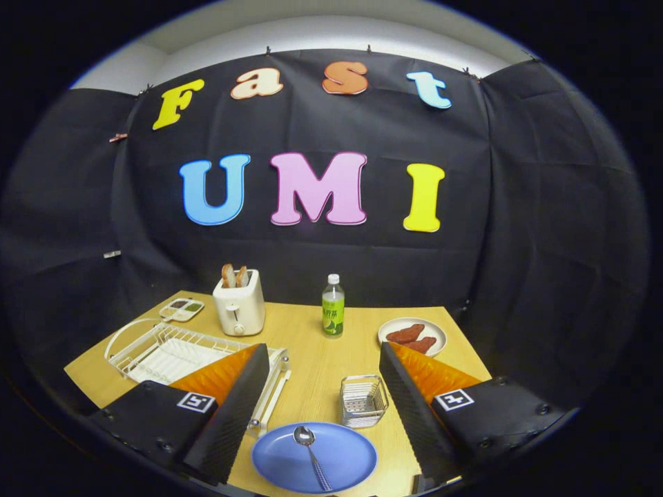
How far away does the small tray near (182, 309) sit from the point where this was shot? 26.2 in.
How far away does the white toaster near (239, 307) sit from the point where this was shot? 21.3 in.
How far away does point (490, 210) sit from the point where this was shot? 31.4 in.
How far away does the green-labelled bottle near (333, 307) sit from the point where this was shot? 22.1 in.
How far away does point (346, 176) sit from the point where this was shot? 30.0 in.
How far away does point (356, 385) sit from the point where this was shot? 14.7 in.
